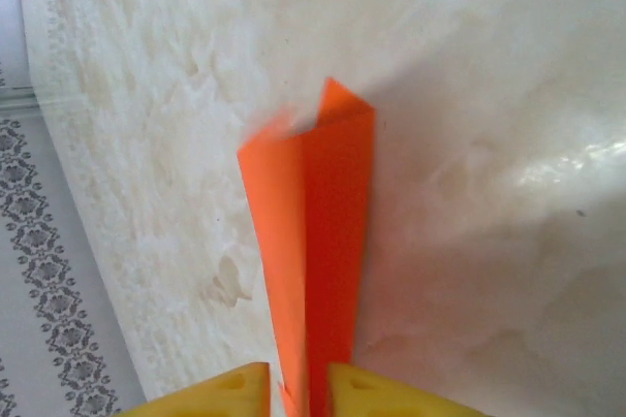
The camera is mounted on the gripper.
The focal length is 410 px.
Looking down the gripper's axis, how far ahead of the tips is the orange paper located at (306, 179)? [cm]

5.8 centimeters

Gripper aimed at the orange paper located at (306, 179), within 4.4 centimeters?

Yes

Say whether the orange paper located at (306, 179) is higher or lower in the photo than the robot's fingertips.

Higher

